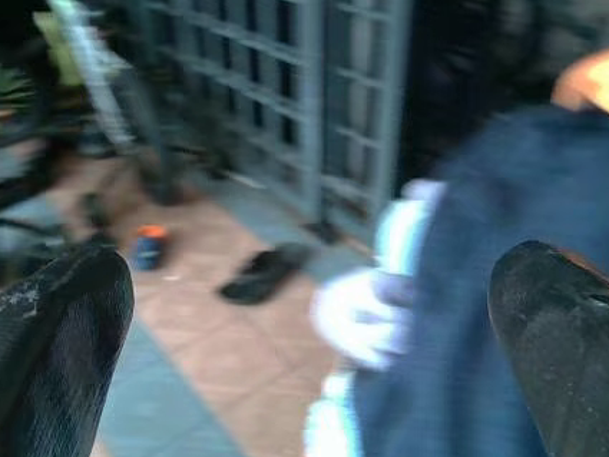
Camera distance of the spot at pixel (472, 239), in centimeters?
Approx. 24.2 centimeters.
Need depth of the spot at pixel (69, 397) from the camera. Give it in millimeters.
Approx. 72 millimeters.
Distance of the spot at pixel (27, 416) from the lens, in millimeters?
Approx. 61 millimeters.
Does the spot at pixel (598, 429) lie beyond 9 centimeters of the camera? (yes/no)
No.
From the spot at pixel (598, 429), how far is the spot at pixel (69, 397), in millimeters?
Approx. 67 millimeters.
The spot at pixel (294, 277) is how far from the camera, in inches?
Approx. 48.0 inches.
